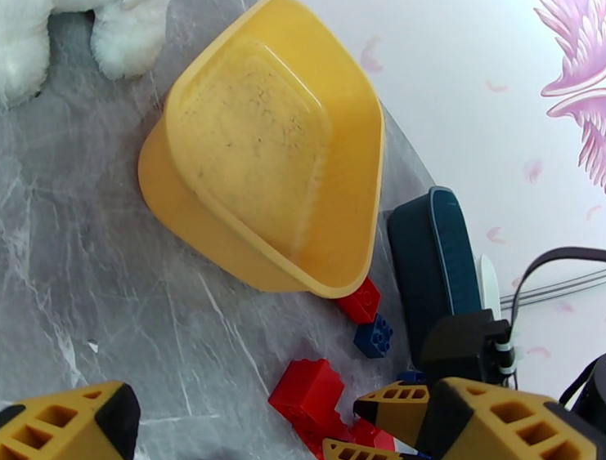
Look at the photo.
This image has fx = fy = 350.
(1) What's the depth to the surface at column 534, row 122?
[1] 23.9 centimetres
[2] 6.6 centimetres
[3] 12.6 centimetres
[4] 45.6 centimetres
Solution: [4] 45.6 centimetres
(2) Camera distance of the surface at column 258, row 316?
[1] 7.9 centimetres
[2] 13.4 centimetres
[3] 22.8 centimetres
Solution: [3] 22.8 centimetres
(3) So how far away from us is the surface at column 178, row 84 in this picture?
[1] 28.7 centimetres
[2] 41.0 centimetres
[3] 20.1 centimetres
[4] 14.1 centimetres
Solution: [4] 14.1 centimetres
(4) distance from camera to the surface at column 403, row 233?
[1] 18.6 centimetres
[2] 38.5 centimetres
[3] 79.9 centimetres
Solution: [2] 38.5 centimetres
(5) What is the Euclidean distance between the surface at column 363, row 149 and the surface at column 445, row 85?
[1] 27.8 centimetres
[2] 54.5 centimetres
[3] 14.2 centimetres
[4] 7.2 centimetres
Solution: [1] 27.8 centimetres
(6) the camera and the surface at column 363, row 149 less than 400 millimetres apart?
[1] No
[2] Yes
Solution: [2] Yes
